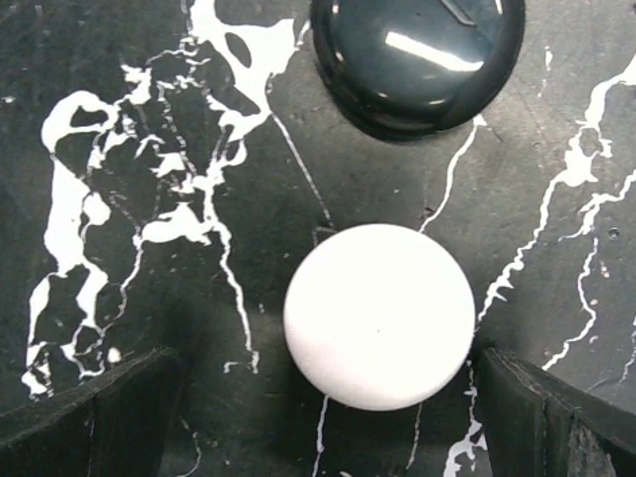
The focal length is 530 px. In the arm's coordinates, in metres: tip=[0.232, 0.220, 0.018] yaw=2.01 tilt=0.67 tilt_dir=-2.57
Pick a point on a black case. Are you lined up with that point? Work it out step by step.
Black case: at (417, 46)
Going straight down, the gripper lands at: (327, 358)
Gap right in the image ~ 0.021 m
Gap up in the image ~ 0.078 m
Image right, in the arm's axes = (cos(yaw), sin(yaw)) = (cos(2.01), sin(2.01)) = (-0.425, 0.905)
Image up, in the arm's axes = (-sin(yaw), cos(yaw)) = (-0.905, -0.425)
Move = gap right * image right + gap up * image up = 0.021 * (-0.425, 0.905) + 0.078 * (-0.905, -0.425) = (-0.080, -0.014) m
New position = tip + move = (0.232, 0.220) + (-0.080, -0.014) = (0.152, 0.206) m
Distance to move = sqrt((-0.080)**2 + (-0.014)**2) = 0.081 m
Lined up (within 0.02 m)? 0.081 >= 0.02, so no
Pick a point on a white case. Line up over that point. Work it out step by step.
White case: at (379, 315)
Going straight down, the gripper lands at: (327, 358)
Gap right in the image ~ 0.014 m
Gap up in the image ~ 0.016 m
Image right, in the arm's axes = (cos(yaw), sin(yaw)) = (cos(2.01), sin(2.01)) = (-0.425, 0.905)
Image up, in the arm's axes = (-sin(yaw), cos(yaw)) = (-0.905, -0.425)
Move = gap right * image right + gap up * image up = 0.014 * (-0.425, 0.905) + 0.016 * (-0.905, -0.425) = (-0.020, 0.006) m
New position = tip + move = (0.232, 0.220) + (-0.020, 0.006) = (0.212, 0.226) m
Distance to move = sqrt((-0.020)**2 + 0.006**2) = 0.021 m
Lined up already (within 0.02 m)? 0.021 >= 0.02, so no
